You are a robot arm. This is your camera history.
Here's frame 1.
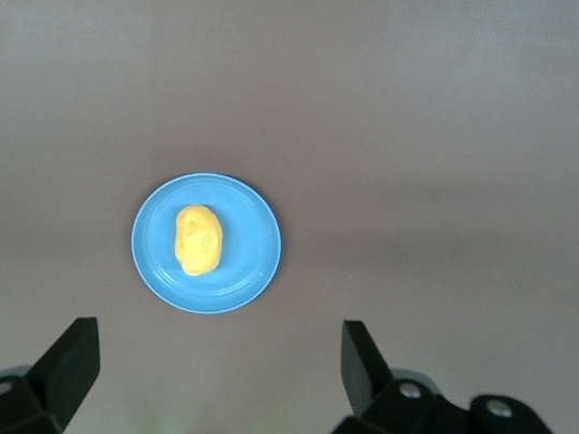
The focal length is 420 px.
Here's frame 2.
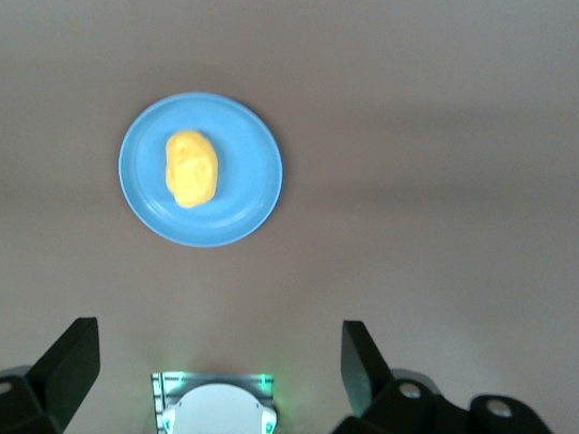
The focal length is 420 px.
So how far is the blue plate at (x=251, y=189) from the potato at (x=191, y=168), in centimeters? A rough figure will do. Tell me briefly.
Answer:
Looks like 9 cm.
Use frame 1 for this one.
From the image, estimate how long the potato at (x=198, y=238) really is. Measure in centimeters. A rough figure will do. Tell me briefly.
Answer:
About 9 cm.
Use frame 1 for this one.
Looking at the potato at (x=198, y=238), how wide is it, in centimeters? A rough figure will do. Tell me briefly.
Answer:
It's about 6 cm across.
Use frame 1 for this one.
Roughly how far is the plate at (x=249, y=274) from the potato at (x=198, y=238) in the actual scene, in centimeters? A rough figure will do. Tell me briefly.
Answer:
Straight line: 10 cm.
